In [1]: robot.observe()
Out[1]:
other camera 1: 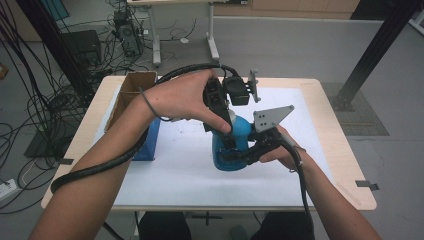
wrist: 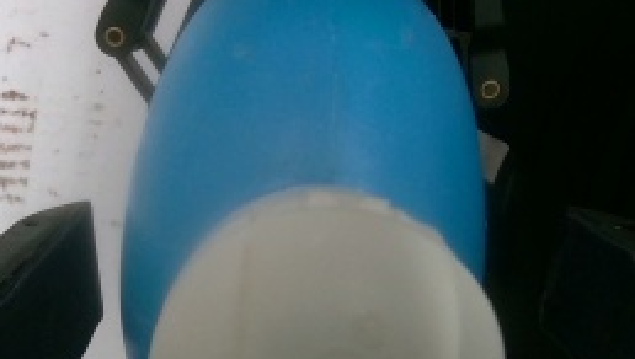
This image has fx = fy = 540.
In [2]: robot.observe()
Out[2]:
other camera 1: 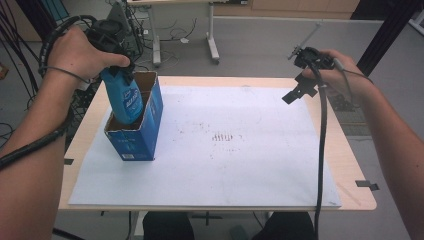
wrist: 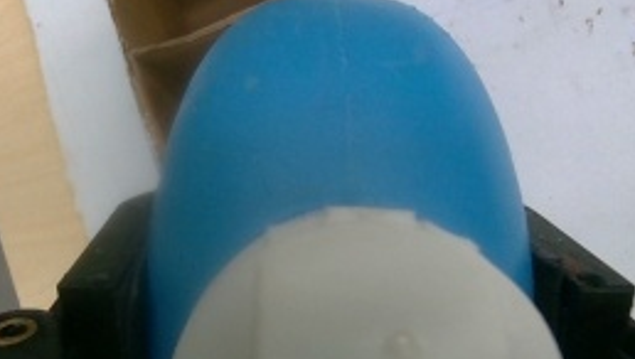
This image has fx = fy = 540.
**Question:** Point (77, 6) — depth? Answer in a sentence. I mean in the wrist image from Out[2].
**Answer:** Looking through the camera, point (77, 6) is about 40.7 centimetres away.

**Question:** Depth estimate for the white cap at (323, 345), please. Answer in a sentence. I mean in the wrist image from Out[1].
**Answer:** Relative to the camera, the white cap at (323, 345) sits at a depth of 4.9 centimetres.

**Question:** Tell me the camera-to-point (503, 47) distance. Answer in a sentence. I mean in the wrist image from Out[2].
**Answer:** Point (503, 47) sits 38.9 centimetres from the camera.

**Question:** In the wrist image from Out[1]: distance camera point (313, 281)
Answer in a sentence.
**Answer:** Point (313, 281) is at a depth of 5.0 centimetres.

